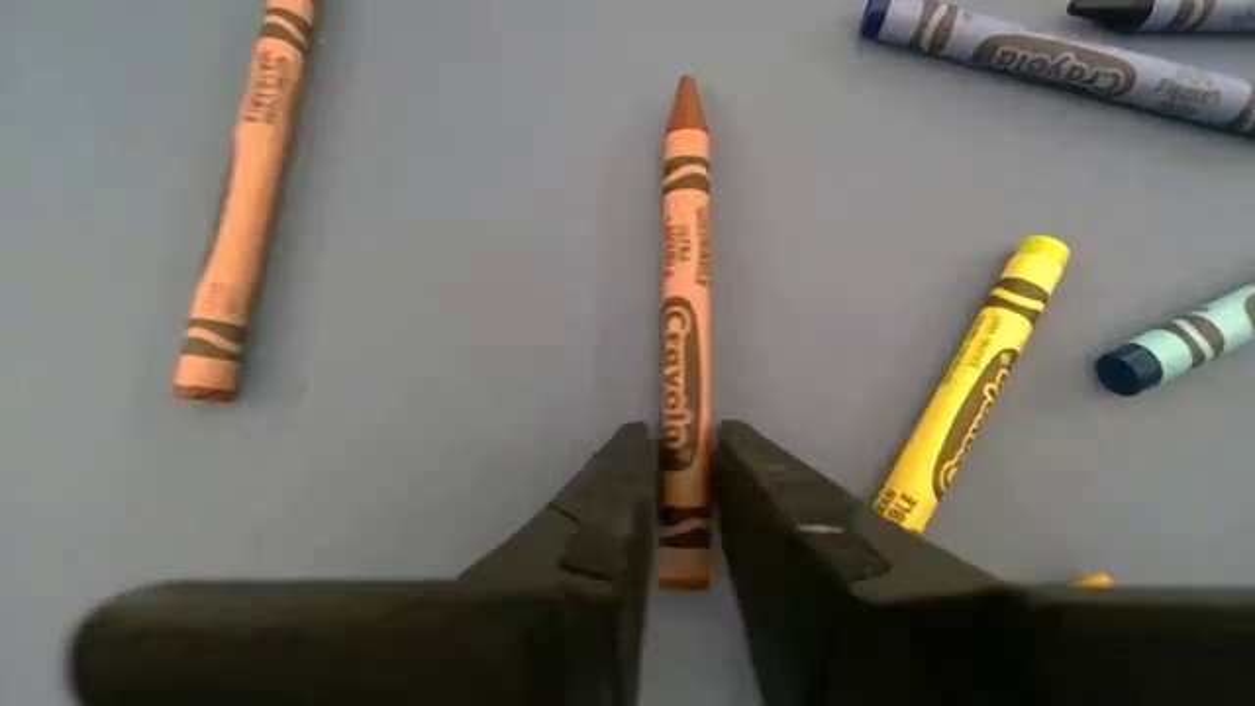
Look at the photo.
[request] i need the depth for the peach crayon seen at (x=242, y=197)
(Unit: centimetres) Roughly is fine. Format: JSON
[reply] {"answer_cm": 11}
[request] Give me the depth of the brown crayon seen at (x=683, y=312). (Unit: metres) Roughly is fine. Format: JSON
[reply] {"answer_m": 0.11}
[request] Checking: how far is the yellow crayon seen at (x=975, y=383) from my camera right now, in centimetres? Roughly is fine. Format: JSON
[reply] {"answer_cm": 11}
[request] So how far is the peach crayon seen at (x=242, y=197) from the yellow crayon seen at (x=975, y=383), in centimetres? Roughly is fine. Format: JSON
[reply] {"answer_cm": 13}
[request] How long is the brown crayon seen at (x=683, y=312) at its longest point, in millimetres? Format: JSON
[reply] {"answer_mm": 90}
